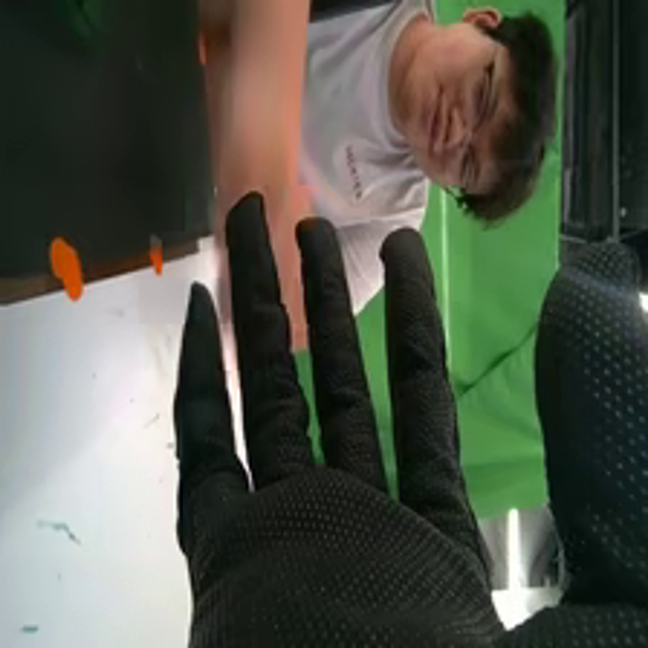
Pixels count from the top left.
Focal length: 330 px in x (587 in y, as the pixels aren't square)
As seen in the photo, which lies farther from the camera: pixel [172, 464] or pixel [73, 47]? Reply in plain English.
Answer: pixel [172, 464]
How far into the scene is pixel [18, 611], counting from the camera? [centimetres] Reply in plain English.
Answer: Pixel [18, 611] sits about 14.8 centimeters away.
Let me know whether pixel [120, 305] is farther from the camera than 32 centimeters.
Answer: no
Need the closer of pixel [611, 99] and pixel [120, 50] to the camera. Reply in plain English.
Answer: Pixel [120, 50] is the nearer one.
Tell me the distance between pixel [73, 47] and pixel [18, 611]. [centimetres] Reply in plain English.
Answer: Just about 17.1 centimeters.
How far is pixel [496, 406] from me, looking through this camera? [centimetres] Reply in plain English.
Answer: Estimated at 142.2 centimeters.
